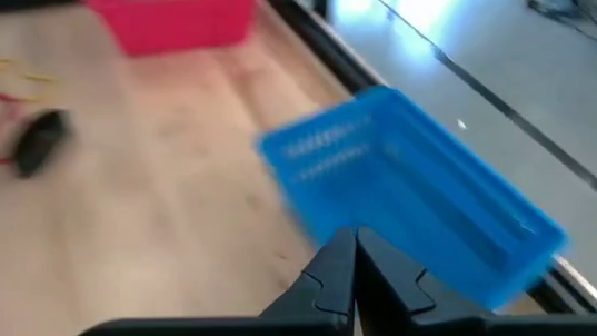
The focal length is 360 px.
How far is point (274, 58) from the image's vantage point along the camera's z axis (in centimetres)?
37.6

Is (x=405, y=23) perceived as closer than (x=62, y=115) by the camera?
No

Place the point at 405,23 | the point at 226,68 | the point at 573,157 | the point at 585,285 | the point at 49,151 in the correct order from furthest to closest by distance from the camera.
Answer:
1. the point at 405,23
2. the point at 573,157
3. the point at 226,68
4. the point at 49,151
5. the point at 585,285

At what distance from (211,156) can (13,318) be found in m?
0.15

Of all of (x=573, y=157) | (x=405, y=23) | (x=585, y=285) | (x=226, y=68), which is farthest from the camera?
(x=405, y=23)

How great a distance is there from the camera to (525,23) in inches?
88.08

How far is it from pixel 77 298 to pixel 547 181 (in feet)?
5.45

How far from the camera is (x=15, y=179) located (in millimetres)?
267

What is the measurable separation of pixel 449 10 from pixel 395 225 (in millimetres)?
2477

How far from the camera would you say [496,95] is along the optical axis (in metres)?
1.76

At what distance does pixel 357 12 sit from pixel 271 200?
2237mm

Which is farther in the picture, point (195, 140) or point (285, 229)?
point (195, 140)

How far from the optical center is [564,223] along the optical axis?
1281 mm

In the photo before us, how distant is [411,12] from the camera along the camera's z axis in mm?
2266

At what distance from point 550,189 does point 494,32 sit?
120.8 cm

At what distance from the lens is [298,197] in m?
0.20

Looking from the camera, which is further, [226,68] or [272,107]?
[226,68]

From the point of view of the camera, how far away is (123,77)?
0.34 metres

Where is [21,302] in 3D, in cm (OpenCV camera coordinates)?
(-15.7, 7.6, 21.2)

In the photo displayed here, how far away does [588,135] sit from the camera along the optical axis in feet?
5.25

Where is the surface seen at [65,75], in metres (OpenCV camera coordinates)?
(-0.212, -0.084, 0.344)

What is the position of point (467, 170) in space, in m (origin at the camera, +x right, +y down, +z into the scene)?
(0.109, 0.002, 0.225)

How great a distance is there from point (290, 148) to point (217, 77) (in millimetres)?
156
